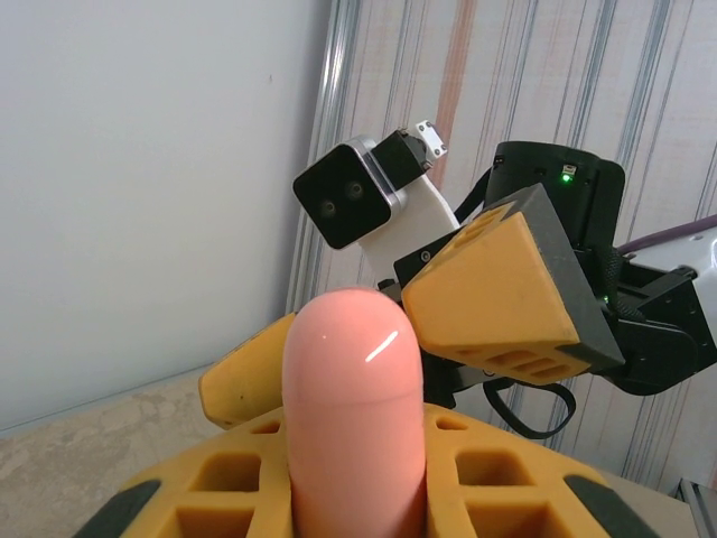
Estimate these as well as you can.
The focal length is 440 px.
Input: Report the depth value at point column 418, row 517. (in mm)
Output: 61 mm, roughly.
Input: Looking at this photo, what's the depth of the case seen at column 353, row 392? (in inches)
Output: Roughly 2.3 in.
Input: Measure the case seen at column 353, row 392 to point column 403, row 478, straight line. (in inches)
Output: The distance is about 0.6 in.
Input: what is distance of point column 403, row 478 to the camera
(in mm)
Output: Estimated at 60 mm.
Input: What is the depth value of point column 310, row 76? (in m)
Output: Looks like 0.929 m.
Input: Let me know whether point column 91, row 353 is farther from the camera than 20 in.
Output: yes
